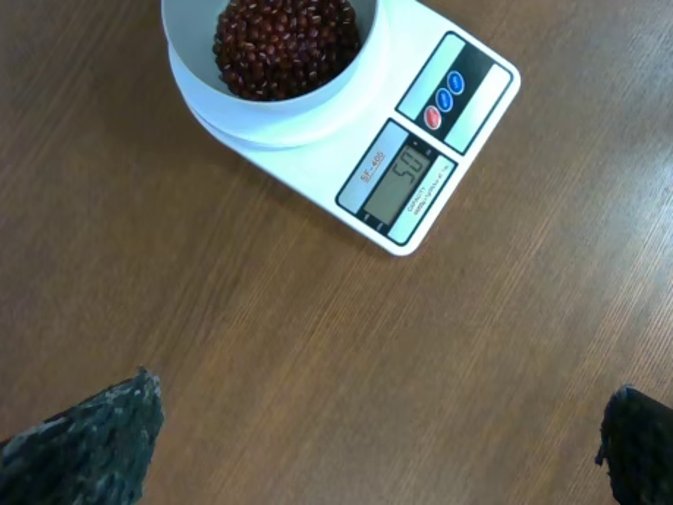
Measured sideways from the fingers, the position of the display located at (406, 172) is 12 millimetres right.
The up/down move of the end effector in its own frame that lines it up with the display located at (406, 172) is 26 millimetres down.
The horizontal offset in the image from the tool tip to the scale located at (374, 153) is 9 millimetres left.
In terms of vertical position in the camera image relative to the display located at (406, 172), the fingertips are further down.
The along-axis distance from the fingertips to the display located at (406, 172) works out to 233 millimetres.
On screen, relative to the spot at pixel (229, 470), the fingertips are higher.
